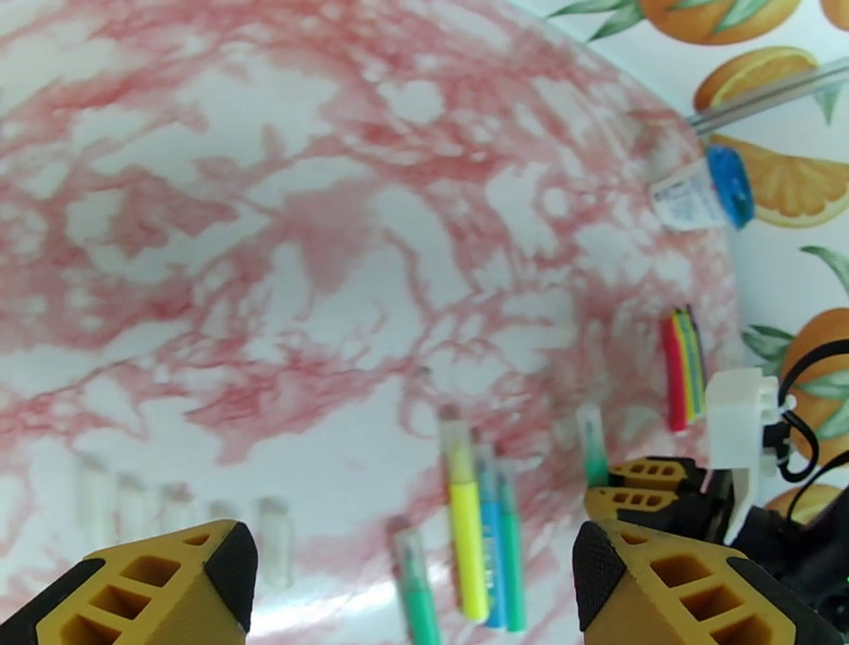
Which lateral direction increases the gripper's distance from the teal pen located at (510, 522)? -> Left.
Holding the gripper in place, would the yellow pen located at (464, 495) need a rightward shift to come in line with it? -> No.
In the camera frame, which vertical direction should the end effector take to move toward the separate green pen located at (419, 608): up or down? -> Down.
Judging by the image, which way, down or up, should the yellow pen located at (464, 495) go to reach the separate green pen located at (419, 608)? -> Down.
